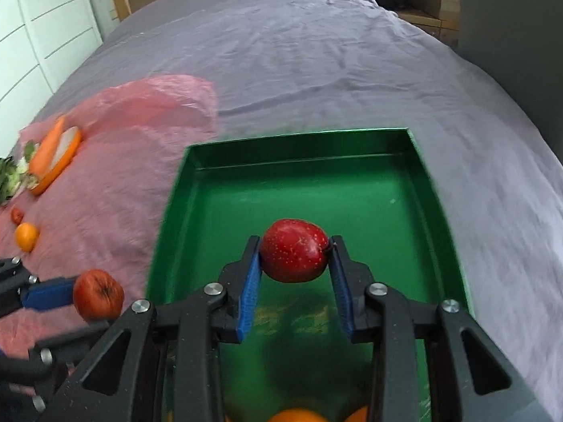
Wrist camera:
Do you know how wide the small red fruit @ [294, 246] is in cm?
approx. 3.1cm
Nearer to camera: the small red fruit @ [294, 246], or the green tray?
the small red fruit
